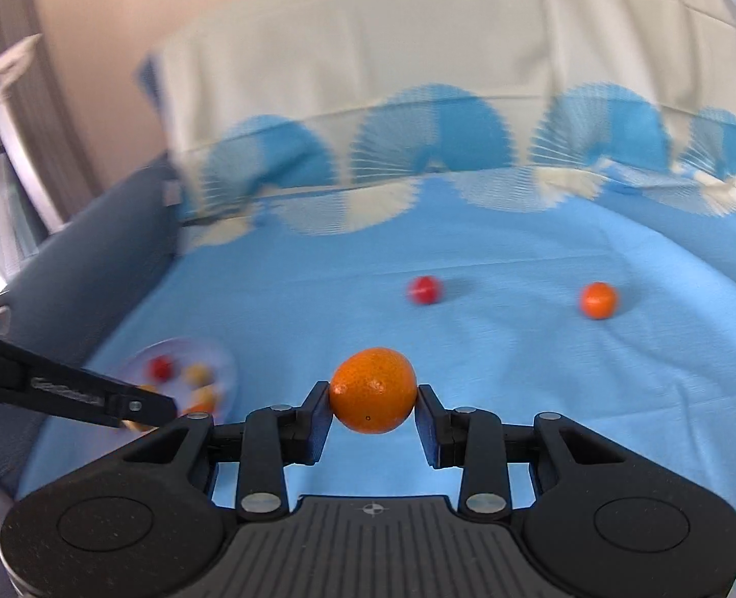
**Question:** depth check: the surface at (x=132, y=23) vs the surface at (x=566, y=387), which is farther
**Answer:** The surface at (x=132, y=23)

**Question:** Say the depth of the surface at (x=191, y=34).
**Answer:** 53 centimeters

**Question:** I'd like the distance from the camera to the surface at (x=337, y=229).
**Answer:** 56 centimeters

